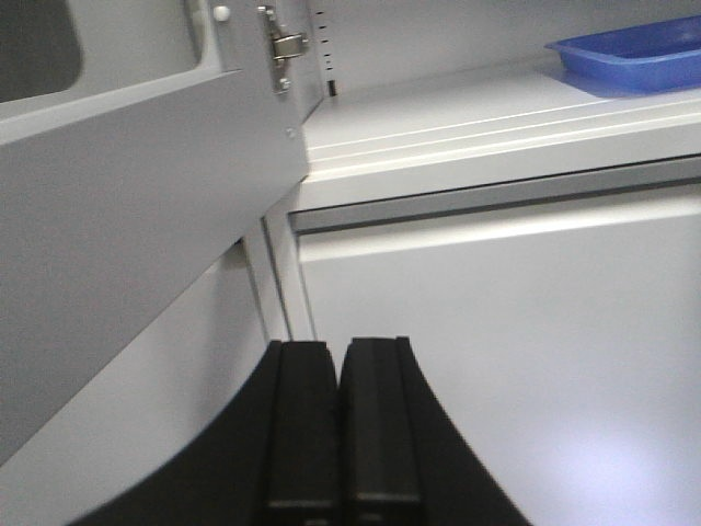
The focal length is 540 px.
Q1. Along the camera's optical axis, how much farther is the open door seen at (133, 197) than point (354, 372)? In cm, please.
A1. About 11.2 centimetres.

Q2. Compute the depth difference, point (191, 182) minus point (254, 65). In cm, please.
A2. About -9.2 centimetres.

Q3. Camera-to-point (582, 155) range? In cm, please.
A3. About 40.2 centimetres.

